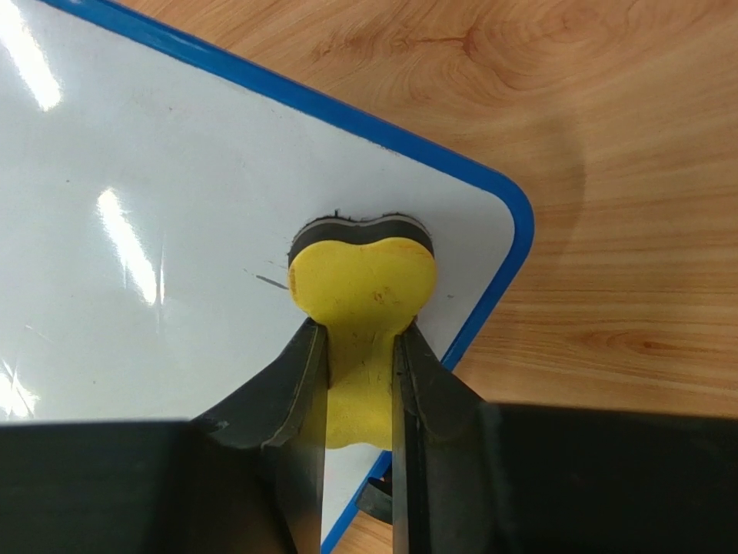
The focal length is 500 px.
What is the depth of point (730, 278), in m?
0.129
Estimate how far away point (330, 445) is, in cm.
14.5
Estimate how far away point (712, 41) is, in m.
0.131
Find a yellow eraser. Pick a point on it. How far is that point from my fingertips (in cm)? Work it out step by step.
Where the fingertips would meet: at (354, 332), depth ~ 14.9 cm
Yellow eraser: at (363, 283), depth ~ 12.6 cm
Forward = object depth - fingertip depth = 12.6 - 14.9 = -2.3 cm
Right of the fingertips ~ 0.2 cm
Down from the fingertips ~ -1.5 cm
Total distance = sqrt(forward**2 + right**2 + down**2) = sqrt((-2.3)**2 + 0.2**2 + (-1.5)**2) = 2.8 cm
